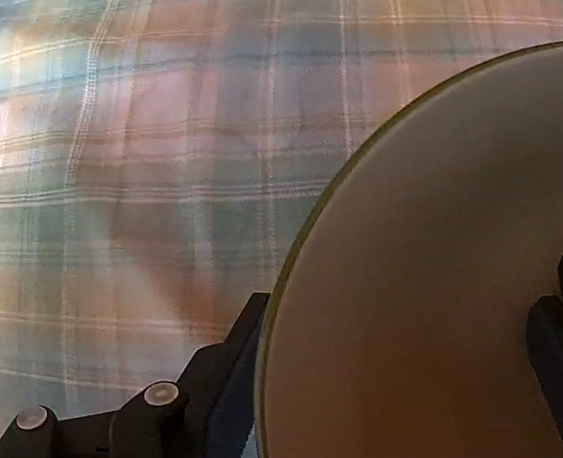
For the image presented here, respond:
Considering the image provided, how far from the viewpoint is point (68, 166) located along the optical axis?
0.19 m

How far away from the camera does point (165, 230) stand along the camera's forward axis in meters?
0.18

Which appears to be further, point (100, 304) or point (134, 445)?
point (100, 304)

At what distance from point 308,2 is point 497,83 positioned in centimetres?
15.0

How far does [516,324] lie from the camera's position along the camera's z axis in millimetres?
99

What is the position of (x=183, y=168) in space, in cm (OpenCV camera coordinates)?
(-4.0, -2.3, 18.6)

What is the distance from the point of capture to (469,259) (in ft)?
0.30

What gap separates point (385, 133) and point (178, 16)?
0.17 m

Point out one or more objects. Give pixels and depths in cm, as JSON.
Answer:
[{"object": "plaid tablecloth", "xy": [165, 105], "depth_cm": 19.4}]

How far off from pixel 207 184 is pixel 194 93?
0.136 feet

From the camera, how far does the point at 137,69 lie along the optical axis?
20.1 centimetres

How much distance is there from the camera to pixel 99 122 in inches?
7.76

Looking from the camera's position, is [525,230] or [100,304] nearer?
[525,230]

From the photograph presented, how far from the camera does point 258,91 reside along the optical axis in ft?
0.62

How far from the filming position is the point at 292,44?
0.19 m

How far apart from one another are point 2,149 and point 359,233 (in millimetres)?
201

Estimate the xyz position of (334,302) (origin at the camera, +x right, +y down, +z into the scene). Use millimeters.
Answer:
(9, 13, 80)

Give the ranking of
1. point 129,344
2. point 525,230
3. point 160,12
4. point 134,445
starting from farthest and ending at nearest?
point 160,12, point 129,344, point 525,230, point 134,445
